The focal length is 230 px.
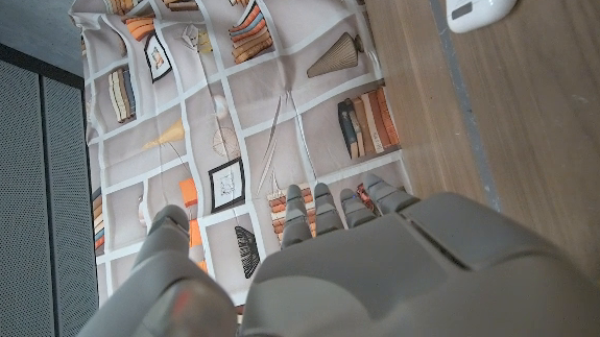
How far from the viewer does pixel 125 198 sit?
63.1 centimetres

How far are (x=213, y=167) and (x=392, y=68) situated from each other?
1.491 ft

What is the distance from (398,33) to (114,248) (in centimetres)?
81.6

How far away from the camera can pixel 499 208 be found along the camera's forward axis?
21.9 cm

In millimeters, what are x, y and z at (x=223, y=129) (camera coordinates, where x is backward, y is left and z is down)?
(-583, 195, -90)

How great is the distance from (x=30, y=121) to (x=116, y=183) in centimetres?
92.8

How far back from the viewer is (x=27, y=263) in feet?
3.152

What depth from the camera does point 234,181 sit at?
0.570 meters

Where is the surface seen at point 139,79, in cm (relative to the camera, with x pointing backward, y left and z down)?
(-68.2, 48.4, -24.5)

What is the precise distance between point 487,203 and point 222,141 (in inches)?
20.71

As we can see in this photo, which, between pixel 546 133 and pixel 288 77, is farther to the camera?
pixel 288 77

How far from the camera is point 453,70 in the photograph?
0.245m

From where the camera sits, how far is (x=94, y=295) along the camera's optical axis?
1.173m

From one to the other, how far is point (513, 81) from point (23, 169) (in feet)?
5.431

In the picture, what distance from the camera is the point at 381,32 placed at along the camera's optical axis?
0.462 metres

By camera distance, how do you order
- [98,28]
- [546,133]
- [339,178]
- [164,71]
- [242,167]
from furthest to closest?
[98,28], [164,71], [242,167], [339,178], [546,133]

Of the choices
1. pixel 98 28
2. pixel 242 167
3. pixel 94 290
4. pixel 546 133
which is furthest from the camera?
pixel 94 290

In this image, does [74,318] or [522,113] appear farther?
[74,318]

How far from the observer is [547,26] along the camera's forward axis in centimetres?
14.1

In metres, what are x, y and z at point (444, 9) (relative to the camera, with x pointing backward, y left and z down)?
(-0.240, -0.143, -0.145)

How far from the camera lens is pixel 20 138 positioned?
1030 millimetres

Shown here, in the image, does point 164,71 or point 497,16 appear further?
point 164,71

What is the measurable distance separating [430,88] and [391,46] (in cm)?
15.5
